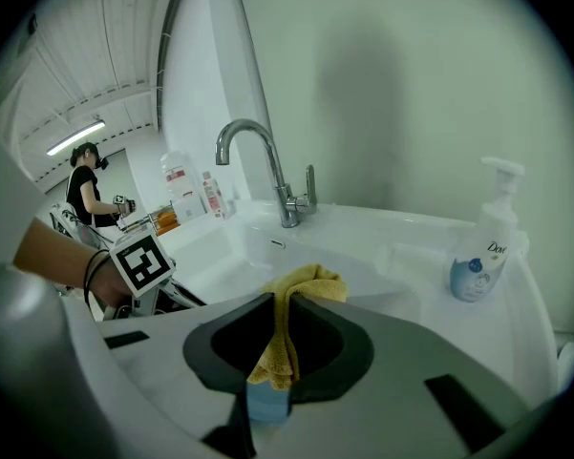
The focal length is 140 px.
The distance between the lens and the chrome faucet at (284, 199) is 33.8 centimetres.
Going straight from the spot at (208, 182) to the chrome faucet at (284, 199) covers 37.6 centimetres.
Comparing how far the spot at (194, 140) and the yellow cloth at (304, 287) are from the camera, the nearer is the yellow cloth at (304, 287).
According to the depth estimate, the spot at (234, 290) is 39.4 centimetres from the camera.
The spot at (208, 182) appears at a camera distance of 52.0 centimetres.
